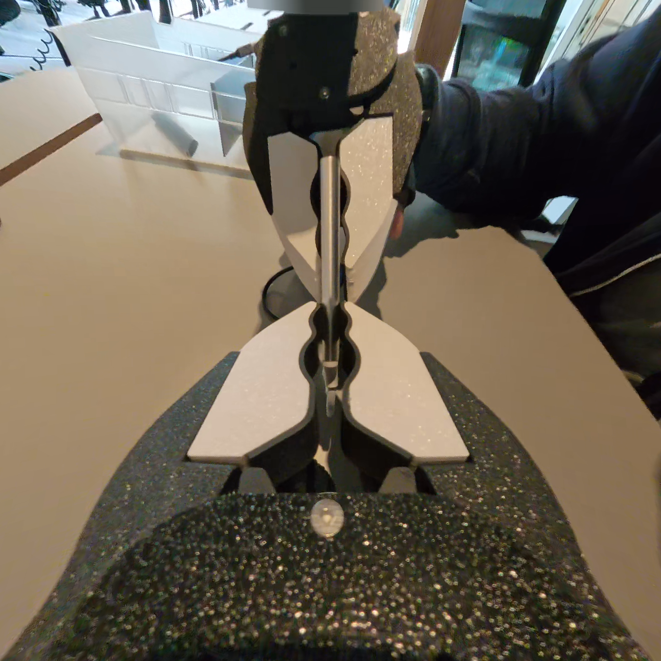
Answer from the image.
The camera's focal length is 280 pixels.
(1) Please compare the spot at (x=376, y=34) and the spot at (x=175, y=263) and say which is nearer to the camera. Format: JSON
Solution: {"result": "spot at (x=376, y=34)"}
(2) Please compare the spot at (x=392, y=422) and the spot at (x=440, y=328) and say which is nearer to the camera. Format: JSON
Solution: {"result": "spot at (x=392, y=422)"}
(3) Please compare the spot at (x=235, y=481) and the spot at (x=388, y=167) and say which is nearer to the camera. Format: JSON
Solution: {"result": "spot at (x=235, y=481)"}
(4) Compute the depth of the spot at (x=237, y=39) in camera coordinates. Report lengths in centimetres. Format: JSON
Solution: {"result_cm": 40.5}
